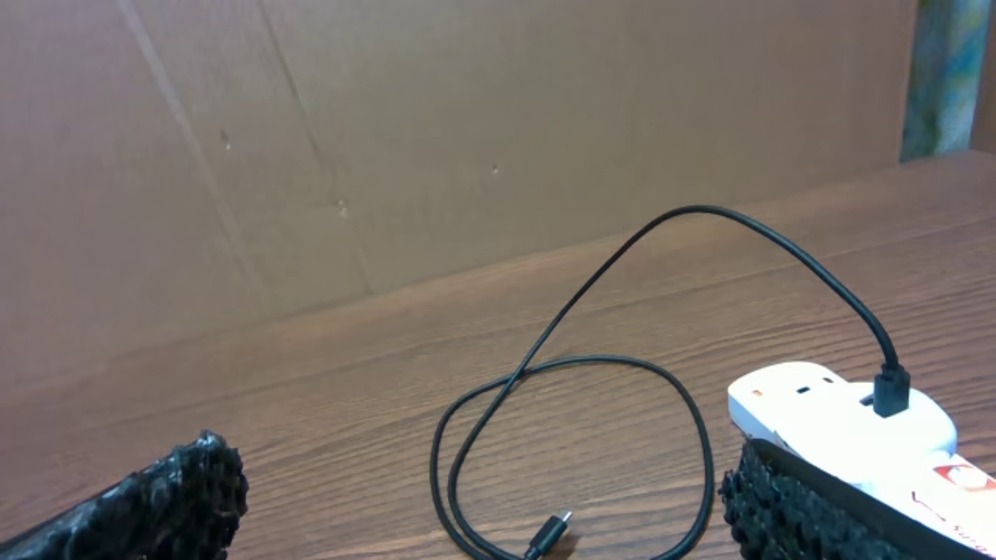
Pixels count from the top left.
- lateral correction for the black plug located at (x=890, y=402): Right: 18.2 centimetres.
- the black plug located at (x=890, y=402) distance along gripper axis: 11.5 centimetres.
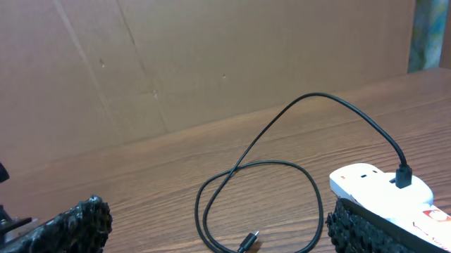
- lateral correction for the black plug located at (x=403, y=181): Right: 18.2 centimetres.
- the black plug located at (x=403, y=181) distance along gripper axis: 11.5 centimetres.
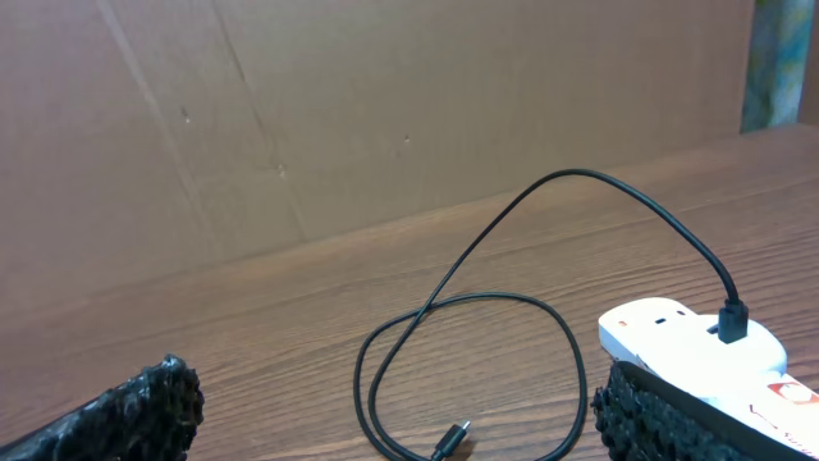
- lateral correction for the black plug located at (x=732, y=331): Right: 18.2 centimetres.
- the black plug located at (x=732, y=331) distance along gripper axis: 11.5 centimetres.
